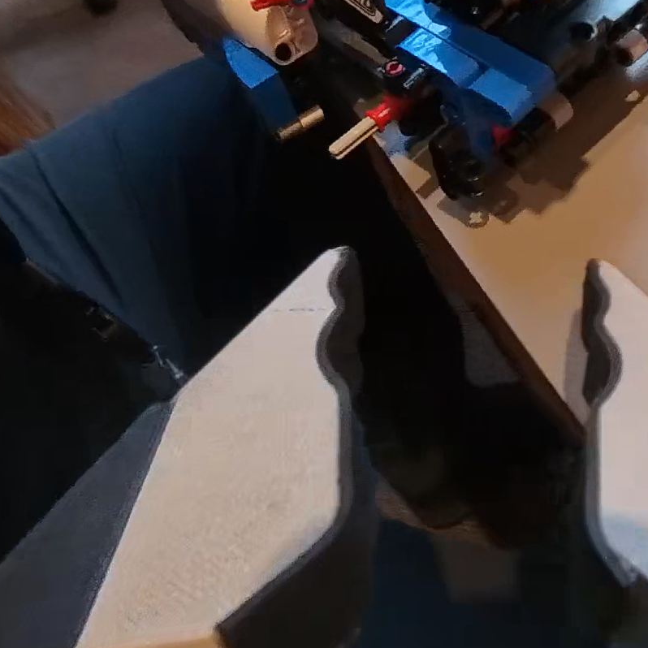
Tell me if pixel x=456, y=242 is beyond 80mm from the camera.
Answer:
yes
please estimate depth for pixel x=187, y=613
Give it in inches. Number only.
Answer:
2.8
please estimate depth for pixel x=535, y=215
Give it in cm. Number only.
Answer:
18.3
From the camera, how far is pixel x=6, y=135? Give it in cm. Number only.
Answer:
123.2
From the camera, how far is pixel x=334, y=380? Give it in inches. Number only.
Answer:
4.0
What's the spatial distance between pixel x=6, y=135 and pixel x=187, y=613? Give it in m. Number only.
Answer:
1.304
